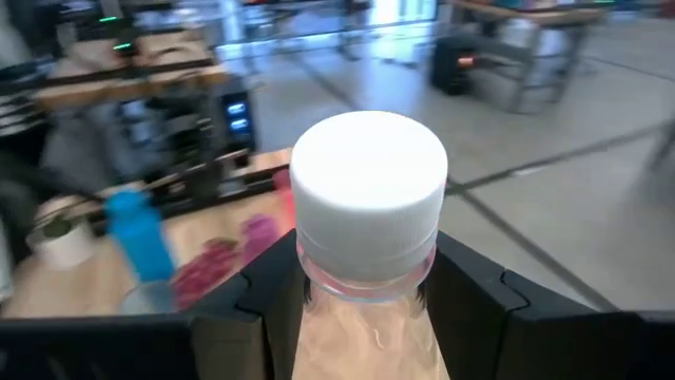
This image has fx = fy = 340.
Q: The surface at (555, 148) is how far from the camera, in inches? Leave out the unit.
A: 107.6
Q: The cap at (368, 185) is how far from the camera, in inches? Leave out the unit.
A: 2.4
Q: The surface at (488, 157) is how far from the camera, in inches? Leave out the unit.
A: 103.5
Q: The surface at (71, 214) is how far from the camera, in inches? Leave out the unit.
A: 26.2
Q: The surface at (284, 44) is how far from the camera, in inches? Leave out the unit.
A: 200.0
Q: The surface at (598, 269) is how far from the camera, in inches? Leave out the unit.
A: 68.4
